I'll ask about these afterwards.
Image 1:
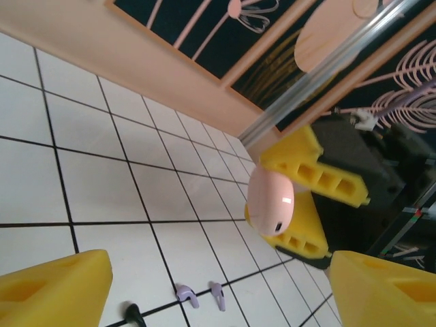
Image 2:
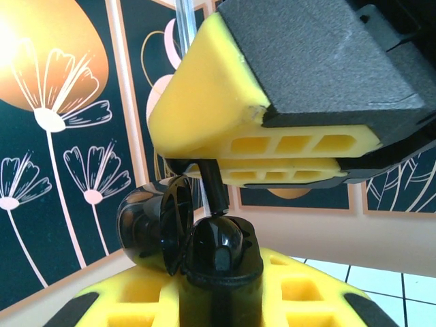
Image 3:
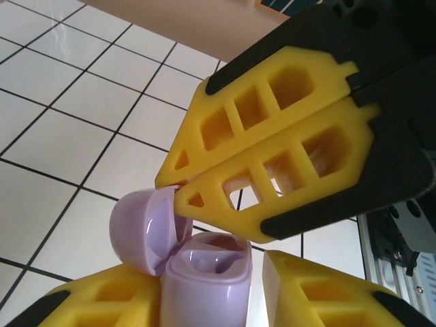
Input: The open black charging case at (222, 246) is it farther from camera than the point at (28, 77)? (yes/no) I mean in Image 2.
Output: no
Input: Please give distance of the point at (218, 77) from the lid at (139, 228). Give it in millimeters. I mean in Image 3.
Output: 47 mm
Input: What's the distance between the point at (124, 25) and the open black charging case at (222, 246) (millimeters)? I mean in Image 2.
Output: 723 mm
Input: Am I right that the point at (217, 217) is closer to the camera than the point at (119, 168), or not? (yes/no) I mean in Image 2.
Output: yes
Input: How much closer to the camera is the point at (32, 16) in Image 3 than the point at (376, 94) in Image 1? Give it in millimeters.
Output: 250 mm
